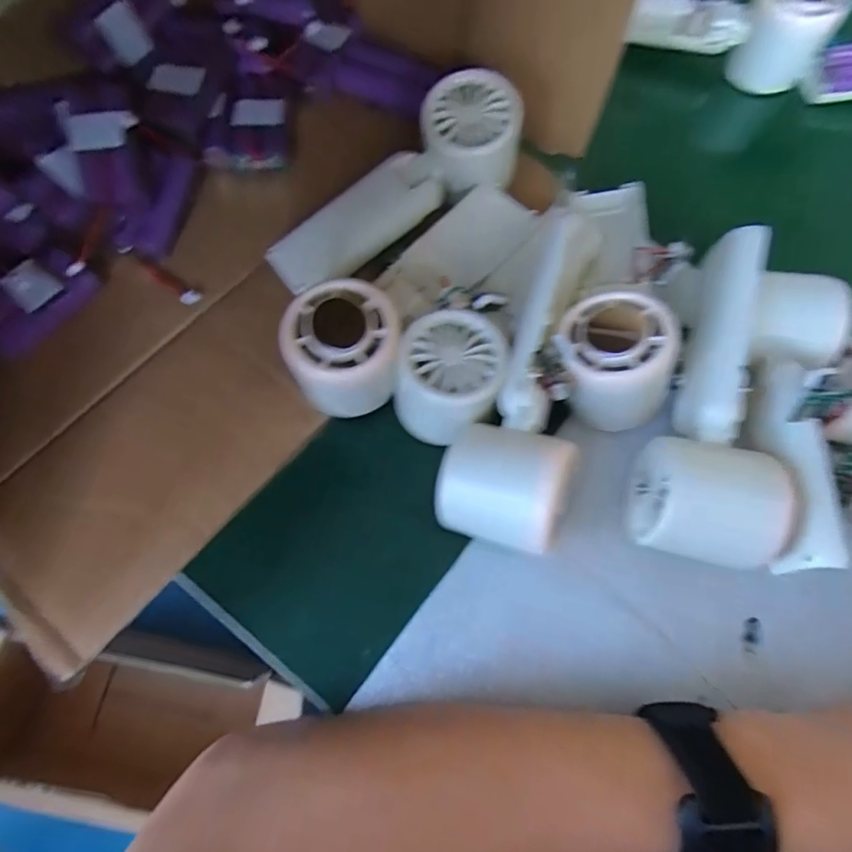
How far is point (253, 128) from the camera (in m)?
0.334
